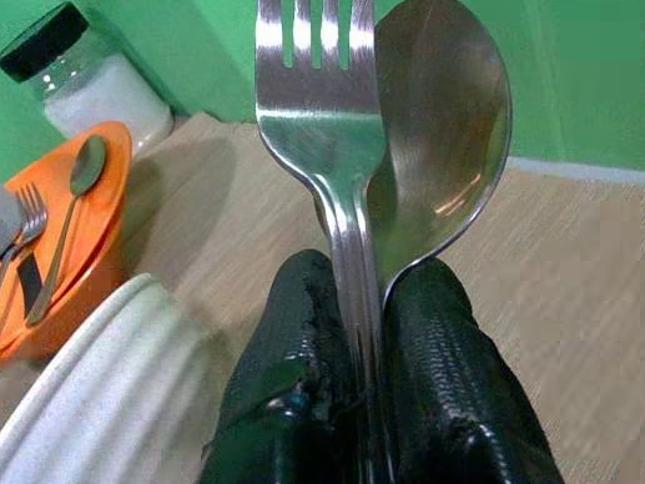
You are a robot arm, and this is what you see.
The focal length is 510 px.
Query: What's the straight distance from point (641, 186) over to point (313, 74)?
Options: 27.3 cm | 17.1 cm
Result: 17.1 cm
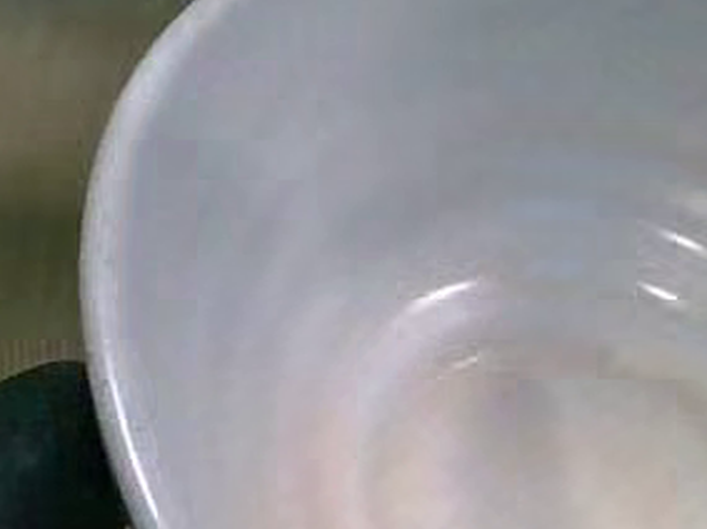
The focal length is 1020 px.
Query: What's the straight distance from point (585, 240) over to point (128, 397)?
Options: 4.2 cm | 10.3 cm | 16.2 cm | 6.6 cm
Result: 10.3 cm
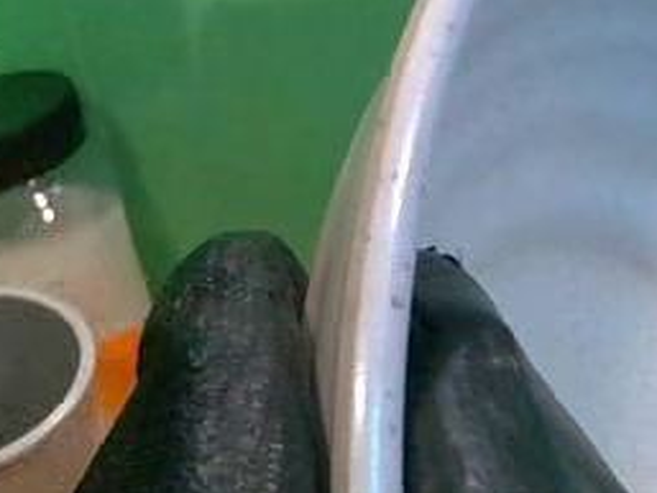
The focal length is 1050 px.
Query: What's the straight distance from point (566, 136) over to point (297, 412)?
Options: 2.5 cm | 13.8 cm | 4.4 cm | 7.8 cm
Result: 7.8 cm
